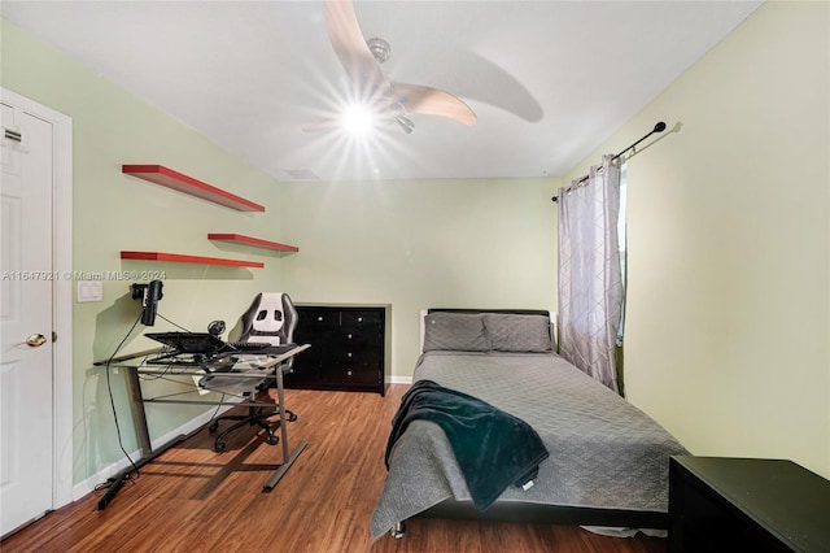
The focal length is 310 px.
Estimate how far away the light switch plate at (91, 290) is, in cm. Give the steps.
Edges: (76, 291), (103, 291)
Actual size ≈ 15.6 cm
Size in the image = 103 - 76 = 27 px
Distance from the camera = focal length * actual size / size in the image = 310 * 15.6 / 27 = 179.1 cm
